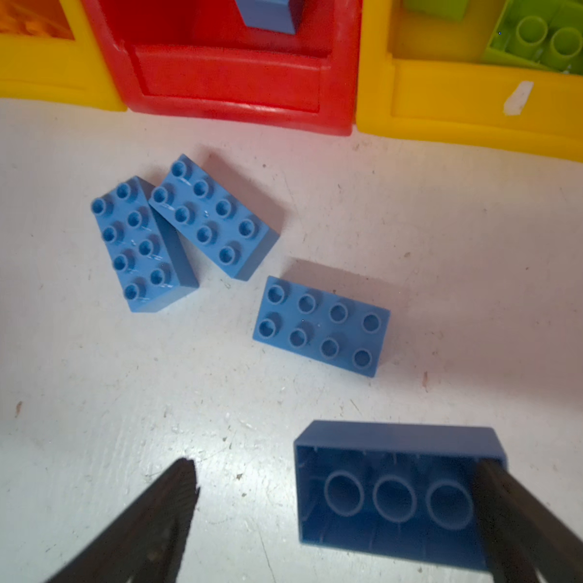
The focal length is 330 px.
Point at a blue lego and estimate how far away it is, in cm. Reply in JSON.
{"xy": [330, 329], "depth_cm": 16.2}
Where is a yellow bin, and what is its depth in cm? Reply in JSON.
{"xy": [431, 94], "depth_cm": 14.2}
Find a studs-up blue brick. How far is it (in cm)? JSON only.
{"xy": [152, 268], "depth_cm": 17.3}
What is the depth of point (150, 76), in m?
0.16
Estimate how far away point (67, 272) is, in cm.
20.2
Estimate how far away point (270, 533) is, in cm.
17.6
